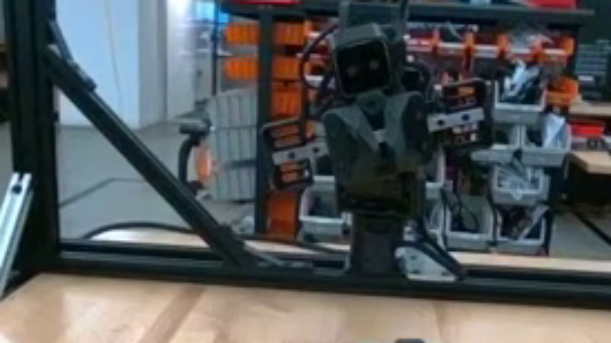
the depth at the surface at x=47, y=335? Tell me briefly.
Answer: Approximately 0.6 meters.
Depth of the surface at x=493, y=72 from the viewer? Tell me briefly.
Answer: It's 2.2 meters away.
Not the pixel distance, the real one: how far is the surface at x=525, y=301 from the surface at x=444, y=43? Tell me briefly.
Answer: Roughly 1.6 meters in a straight line.
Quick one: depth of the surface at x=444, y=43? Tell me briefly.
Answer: I'd estimate 2.2 meters.
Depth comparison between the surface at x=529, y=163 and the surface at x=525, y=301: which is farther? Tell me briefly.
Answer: The surface at x=529, y=163 is the more distant one.
